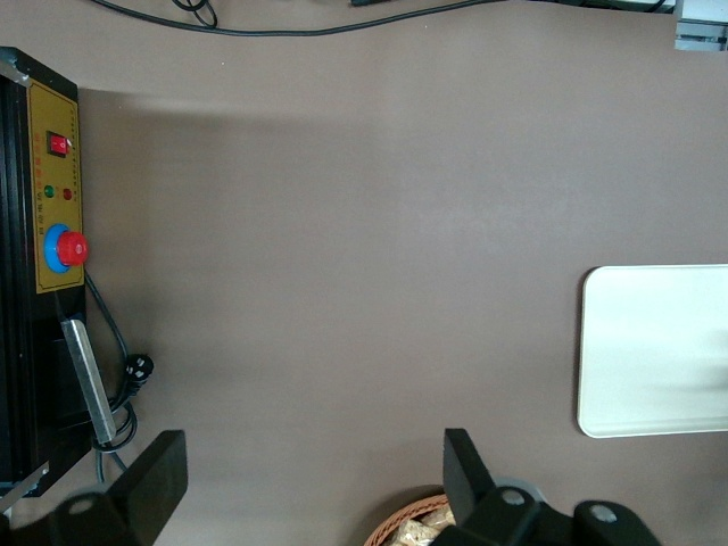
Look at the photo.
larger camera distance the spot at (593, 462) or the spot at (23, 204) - The spot at (593, 462).
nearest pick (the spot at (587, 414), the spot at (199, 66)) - The spot at (199, 66).
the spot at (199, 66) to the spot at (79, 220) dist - 24.1 centimeters.
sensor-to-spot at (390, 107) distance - 58.3 centimeters.
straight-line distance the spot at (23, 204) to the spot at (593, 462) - 80.7 centimeters.
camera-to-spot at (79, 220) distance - 52.8 centimeters.
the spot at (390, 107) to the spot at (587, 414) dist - 53.2 centimeters.
